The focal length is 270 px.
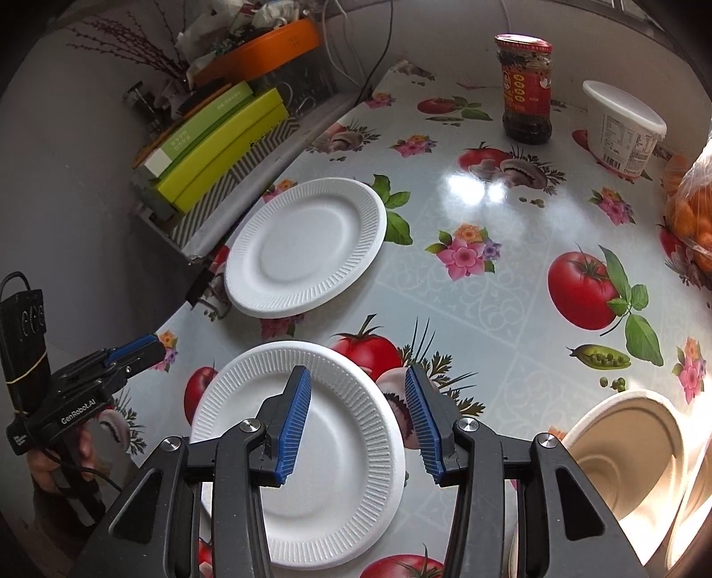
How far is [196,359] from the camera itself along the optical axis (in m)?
0.259

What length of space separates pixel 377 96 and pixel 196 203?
362mm

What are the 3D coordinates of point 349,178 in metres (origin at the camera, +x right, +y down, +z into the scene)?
(-0.007, -0.148, 0.302)

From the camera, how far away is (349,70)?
0.424 m

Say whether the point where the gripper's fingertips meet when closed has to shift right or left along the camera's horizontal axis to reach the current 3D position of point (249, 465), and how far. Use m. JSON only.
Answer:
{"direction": "left", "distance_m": 0.031}

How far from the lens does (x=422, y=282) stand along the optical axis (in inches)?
8.20

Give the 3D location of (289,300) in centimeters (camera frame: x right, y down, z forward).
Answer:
(-5.6, -0.2, 22.6)

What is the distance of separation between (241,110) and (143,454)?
54.1cm

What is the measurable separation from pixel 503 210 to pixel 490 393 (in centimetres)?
16.0

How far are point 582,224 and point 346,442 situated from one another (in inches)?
10.57

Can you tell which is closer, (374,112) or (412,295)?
(412,295)

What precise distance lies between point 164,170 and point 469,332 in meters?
0.488

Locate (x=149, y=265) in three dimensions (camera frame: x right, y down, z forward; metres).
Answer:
(-0.811, -0.146, 0.853)

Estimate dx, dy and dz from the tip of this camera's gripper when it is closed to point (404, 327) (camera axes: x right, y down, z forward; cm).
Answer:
(3.5, -1.8, 6.8)

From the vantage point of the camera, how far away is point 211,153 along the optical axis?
13.89 inches

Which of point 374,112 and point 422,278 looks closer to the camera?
point 422,278

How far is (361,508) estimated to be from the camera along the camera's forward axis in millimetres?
140

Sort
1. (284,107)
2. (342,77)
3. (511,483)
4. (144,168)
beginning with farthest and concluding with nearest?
1. (342,77)
2. (284,107)
3. (144,168)
4. (511,483)

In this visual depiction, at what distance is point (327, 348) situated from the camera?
0.194 meters

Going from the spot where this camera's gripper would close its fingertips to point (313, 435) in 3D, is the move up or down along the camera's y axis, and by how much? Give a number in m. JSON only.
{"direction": "down", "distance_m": 0.057}

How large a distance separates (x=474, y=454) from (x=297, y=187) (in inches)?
12.45

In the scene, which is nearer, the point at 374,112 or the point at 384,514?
the point at 384,514

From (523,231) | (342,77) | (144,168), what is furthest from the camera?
(342,77)

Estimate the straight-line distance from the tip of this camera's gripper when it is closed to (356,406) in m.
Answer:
0.051

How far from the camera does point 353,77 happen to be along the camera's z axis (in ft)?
1.432

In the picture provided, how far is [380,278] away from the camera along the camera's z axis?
0.223 meters

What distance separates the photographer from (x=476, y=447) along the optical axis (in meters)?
0.065
